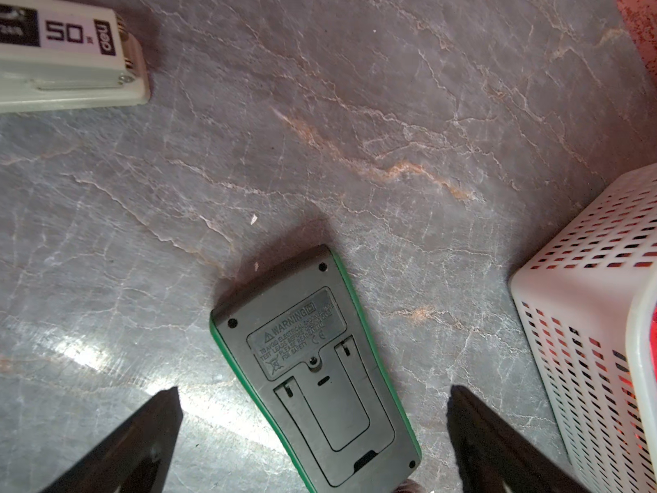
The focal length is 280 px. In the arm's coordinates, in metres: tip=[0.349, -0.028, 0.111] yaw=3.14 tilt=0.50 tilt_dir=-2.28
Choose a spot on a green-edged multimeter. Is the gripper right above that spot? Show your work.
Green-edged multimeter: at (291, 331)
Spot straight below the gripper: (271, 325)
Gap right in the image ≈ 0.012 m
Gap up in the image ≈ -0.004 m
Image right, in the arm's axes = (cos(yaw), sin(yaw)) = (cos(3.14), sin(3.14)) = (-1.000, 0.002)
Image up, in the arm's axes = (-sin(yaw), cos(yaw)) = (-0.002, -1.000)
Move = gap right × image right + gap up × image up = 0.012 × (-1.000, 0.002) + (-0.004) × (-0.002, -1.000) = (-0.012, 0.004) m
Target = tip + move = (0.349, -0.028) + (-0.012, 0.004) = (0.337, -0.024) m
Distance to move = √((-0.012)² + 0.004²) = 0.013 m
Lined up (within 0.02 m)? 0.013 < 0.02, so yes
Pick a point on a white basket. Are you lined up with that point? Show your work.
White basket: at (586, 290)
Spot straight below the gripper: (271, 325)
Gap right in the image ≈ 0.208 m
Gap up in the image ≈ 0.011 m
Image right, in the arm's axes = (cos(yaw), sin(yaw)) = (cos(3.14), sin(3.14)) = (-1.000, 0.002)
Image up, in the arm's axes = (-sin(yaw), cos(yaw)) = (-0.002, -1.000)
Move = gap right × image right + gap up × image up = 0.208 × (-1.000, 0.002) + 0.011 × (-0.002, -1.000) = (-0.208, -0.011) m
Target = tip + move = (0.349, -0.028) + (-0.208, -0.011) = (0.141, -0.039) m
Distance to move = √((-0.208)² + (-0.011)²) = 0.208 m
Lined up (within 0.02 m)? 0.208 ≥ 0.02, so no
